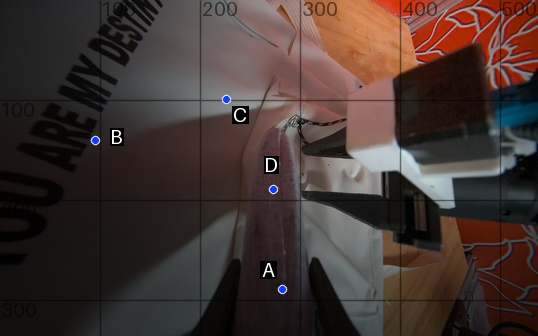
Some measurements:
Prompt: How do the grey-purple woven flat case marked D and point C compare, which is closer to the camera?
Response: grey-purple woven flat case marked D

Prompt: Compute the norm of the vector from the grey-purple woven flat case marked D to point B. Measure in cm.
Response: 11.6

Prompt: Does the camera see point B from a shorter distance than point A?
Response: no

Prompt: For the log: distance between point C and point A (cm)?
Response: 14.1

